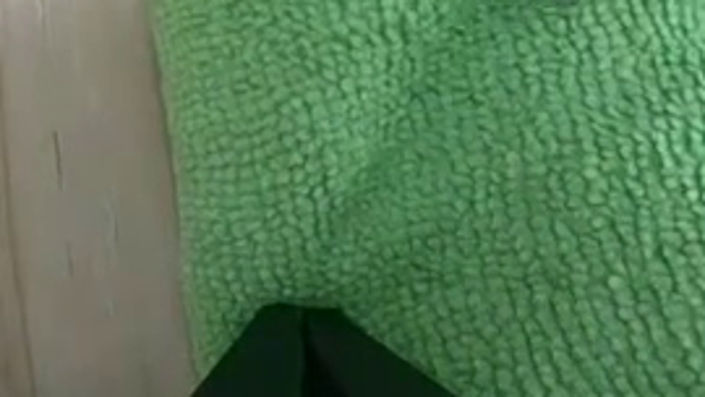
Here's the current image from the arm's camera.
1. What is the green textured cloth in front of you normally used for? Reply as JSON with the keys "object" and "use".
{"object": "green textured cloth", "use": "wiping and drying"}
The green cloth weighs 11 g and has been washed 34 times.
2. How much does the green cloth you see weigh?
11 g
3. depth of the spot at (583, 231)
Measured from the camera, the spot at (583, 231) is 9.8 centimetres away.
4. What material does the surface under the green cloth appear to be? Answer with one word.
Wood
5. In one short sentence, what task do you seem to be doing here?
I seem to be handling or getting ready to grasp a green cloth.
